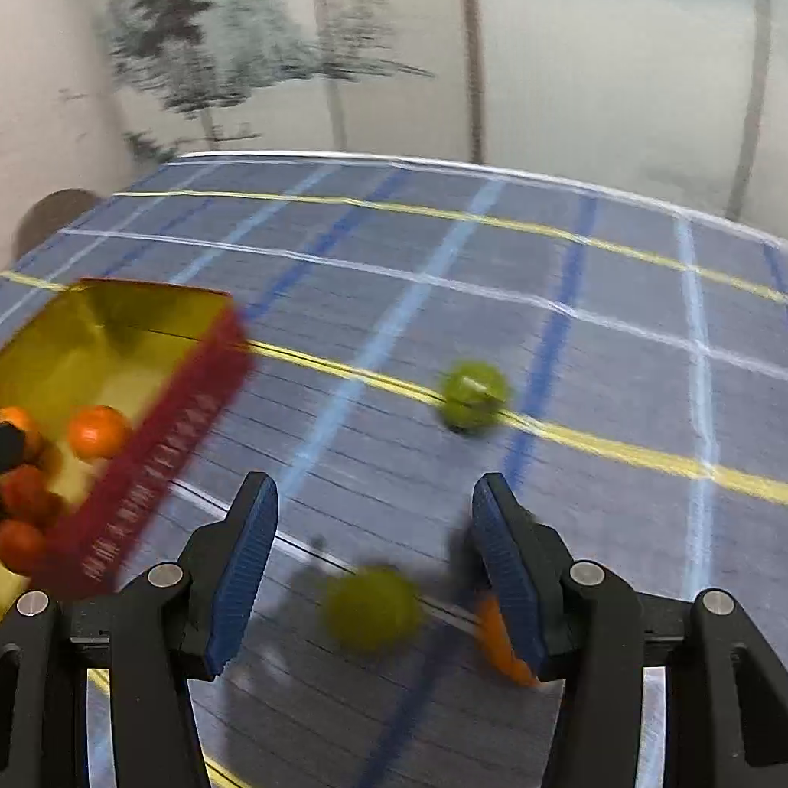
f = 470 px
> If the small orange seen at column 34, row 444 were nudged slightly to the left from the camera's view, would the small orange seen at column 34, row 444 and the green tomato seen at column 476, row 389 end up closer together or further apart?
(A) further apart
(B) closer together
A
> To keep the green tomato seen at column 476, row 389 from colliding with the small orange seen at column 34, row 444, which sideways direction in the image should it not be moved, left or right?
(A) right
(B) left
B
